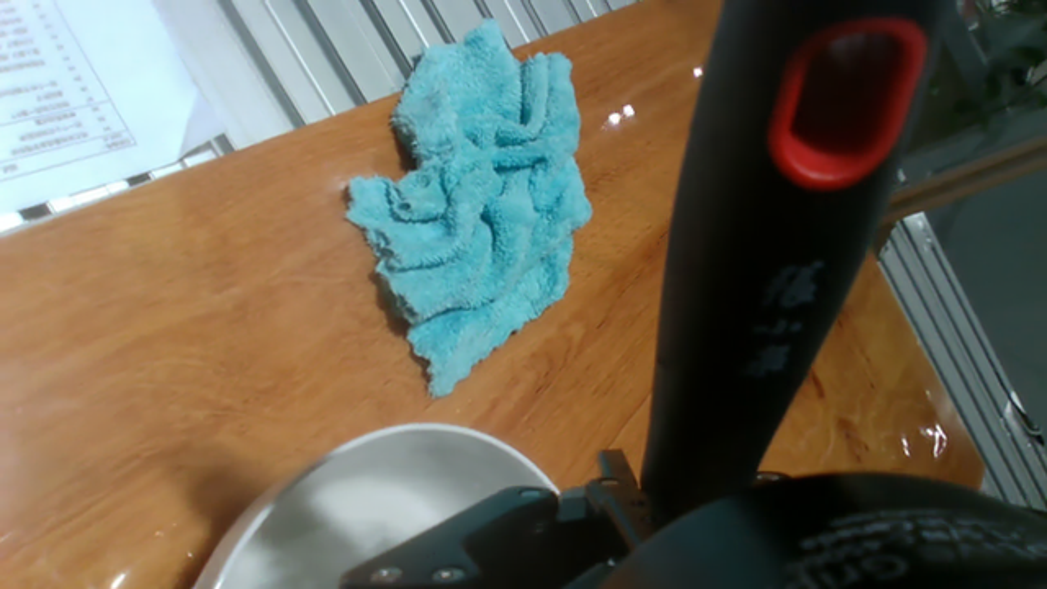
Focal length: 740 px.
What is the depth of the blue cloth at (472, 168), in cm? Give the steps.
Real span ≈ 17.2 cm
Endpoints: (421, 59), (541, 313)
Apparent span = √((541 − 421)² + (313 − 59)²) = 281 px
Distance = focal length × real span ÷ apparent span = 740 × 17.2 ÷ 281 = 45.3 cm
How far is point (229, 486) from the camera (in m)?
0.33
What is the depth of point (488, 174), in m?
0.45
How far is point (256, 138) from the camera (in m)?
0.39
